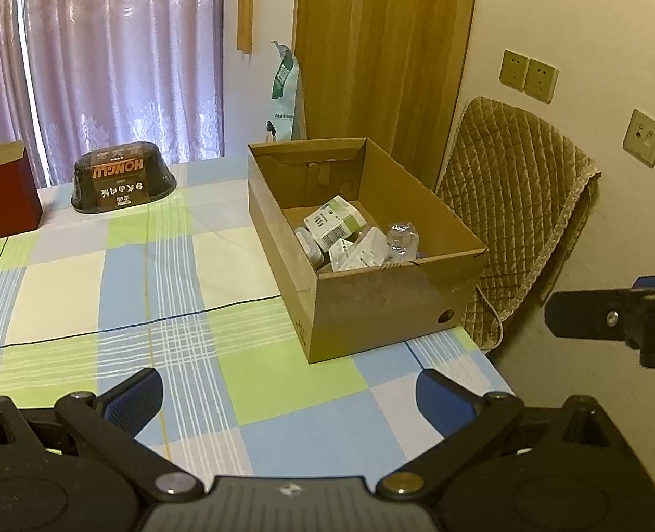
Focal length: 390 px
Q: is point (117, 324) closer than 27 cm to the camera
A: nope
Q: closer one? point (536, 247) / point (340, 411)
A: point (340, 411)
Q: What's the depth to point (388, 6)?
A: about 75.3 cm
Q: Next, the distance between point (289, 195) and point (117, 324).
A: about 35.8 cm
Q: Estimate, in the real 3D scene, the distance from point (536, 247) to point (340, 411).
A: about 62.0 cm
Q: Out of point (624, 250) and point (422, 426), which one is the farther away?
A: point (624, 250)
